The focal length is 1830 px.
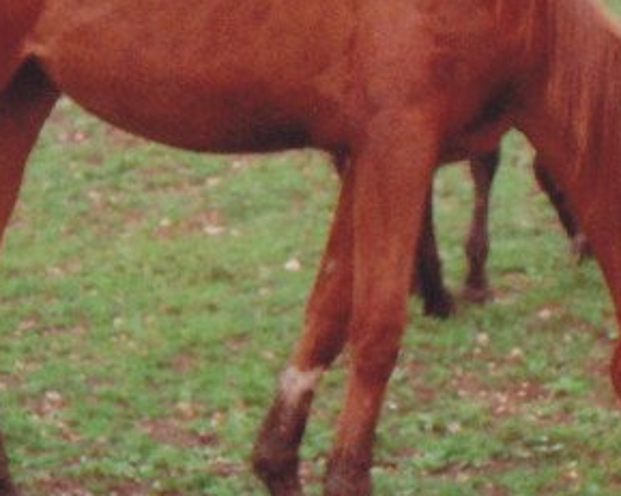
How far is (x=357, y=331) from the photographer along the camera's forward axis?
516 centimetres

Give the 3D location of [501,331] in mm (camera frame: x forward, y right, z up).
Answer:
(7676, 799, -350)

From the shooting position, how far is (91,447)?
6468 millimetres

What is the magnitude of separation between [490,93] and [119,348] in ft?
9.44

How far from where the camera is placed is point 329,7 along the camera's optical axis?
201 inches

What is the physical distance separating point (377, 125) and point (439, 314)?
2.90 meters

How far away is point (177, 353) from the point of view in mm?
7540

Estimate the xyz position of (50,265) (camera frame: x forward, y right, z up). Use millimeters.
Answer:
(8944, -1274, -84)

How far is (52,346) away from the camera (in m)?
7.67

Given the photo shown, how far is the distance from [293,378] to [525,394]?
1.63 m

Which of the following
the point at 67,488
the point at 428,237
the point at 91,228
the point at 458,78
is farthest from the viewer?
the point at 91,228

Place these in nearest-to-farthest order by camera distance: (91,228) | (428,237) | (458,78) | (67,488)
(458,78) < (67,488) < (428,237) < (91,228)

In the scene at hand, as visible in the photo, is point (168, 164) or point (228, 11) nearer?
point (228, 11)

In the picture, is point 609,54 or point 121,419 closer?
point 609,54

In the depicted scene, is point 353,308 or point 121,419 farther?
point 121,419

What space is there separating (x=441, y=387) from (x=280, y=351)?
0.80 m

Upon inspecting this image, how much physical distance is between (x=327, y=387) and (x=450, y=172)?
3427 millimetres

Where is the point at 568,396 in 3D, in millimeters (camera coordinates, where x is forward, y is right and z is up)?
(6863, 962, -553)

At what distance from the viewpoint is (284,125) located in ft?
17.4

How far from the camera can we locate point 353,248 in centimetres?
534

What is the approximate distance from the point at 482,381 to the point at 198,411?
112cm

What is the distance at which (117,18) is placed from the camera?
17.3 feet

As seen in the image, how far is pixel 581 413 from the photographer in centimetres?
661
